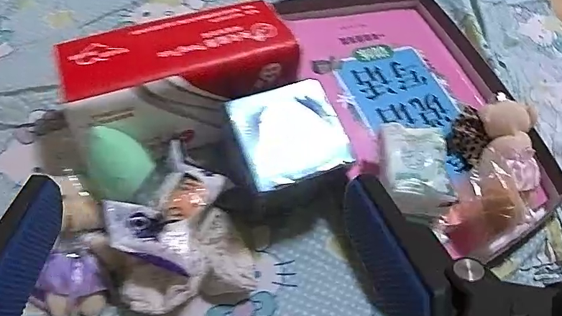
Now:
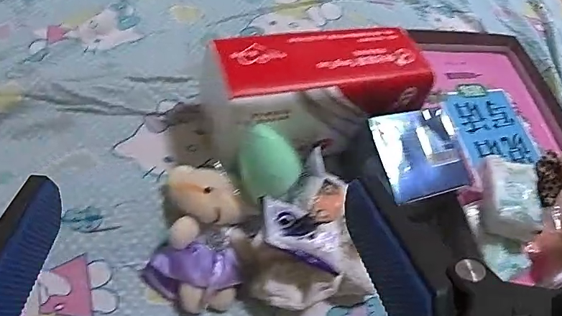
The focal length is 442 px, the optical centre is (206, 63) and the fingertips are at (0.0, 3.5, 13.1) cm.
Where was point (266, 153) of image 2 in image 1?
[106, 155]
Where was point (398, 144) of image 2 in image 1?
[259, 127]
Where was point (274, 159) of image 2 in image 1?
[116, 161]
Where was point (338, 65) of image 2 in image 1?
[185, 52]
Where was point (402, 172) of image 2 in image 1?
[263, 157]
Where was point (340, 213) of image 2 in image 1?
[197, 210]
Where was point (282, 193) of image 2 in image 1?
[129, 195]
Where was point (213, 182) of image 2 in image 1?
[65, 189]
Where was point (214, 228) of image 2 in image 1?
[70, 236]
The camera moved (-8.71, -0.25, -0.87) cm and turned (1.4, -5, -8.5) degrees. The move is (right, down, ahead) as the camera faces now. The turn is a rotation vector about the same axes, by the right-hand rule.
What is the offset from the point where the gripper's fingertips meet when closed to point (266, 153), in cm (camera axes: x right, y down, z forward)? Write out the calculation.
Match in image 1: (106, 155)
Lens distortion: small
Corrected for the turn = (106, 155) rotated by (-1.4, 5, 8.5) degrees = (132, 152)
Parallax in x = 132 − 266 = -134 px
Pixels from centre = 132 − 206 = -74 px
Depth = (focal length × move right − pixels from centre × move ahead) ÷ parallax = (442 × (-8.71) − (-74) × (-0.87)) ÷ (-134) = (-3849.82 − 64.38) ÷ (-134) = -3914.2 ÷ (-134) = 29.2 cm
Right of the camera ≈ 4.1 cm
Down from the camera ≈ 6.1 cm
Offset = (right, down, depth) − fingertips = (4.1, 6.1, 29.2) − (0.0, 3.5, 13.1) = (4.1, 2.6, 16.1) cm
If I closed now, would that point be between the fingertips? no
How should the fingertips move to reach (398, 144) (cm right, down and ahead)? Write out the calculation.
Match in image 1: (259, 127)
Lens distortion: too large to triangulate
Depth ≈ 30.1 cm
Right of the camera ≈ 14.2 cm
Down from the camera ≈ 6.0 cm
Offset = (right, down, depth) − fingertips = (14.2, 6.0, 30.1) − (0.0, 3.5, 13.1) = (14.2, 2.5, 17.0) cm
If I closed now, would that point be between the fingertips? no
